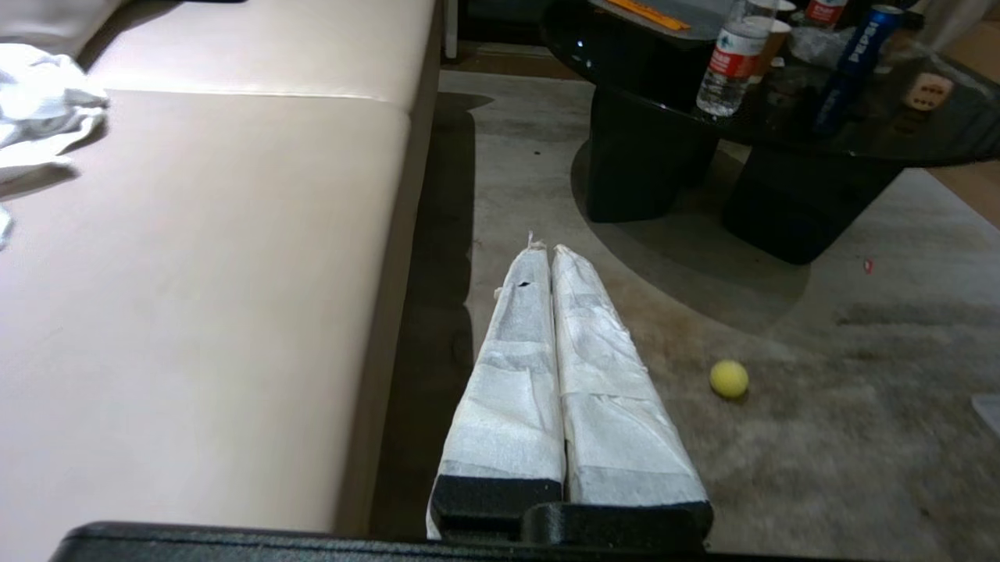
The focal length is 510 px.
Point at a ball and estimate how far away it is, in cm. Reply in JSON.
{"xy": [729, 378], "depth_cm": 90.9}
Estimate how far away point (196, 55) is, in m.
0.815
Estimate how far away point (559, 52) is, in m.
0.964
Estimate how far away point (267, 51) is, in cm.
85.0
